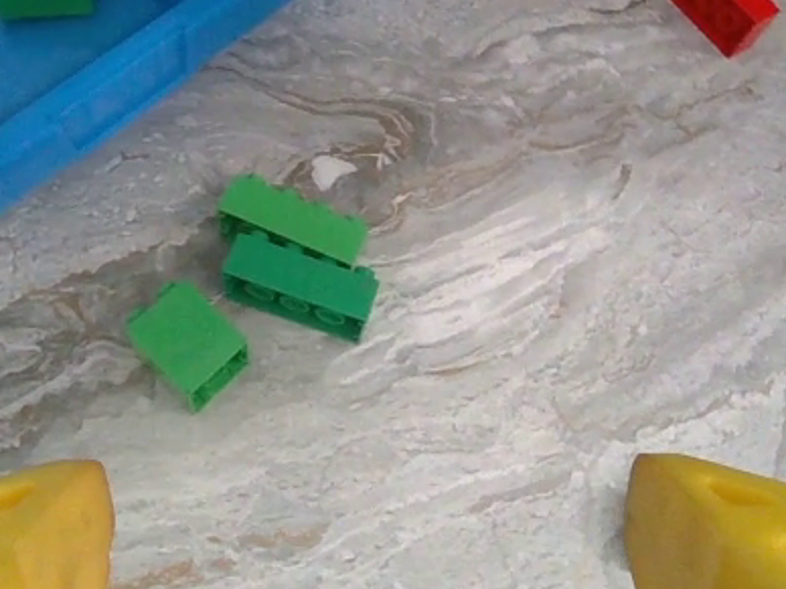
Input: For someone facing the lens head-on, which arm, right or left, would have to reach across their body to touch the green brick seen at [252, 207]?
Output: left
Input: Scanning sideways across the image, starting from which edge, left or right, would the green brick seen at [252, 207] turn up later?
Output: right
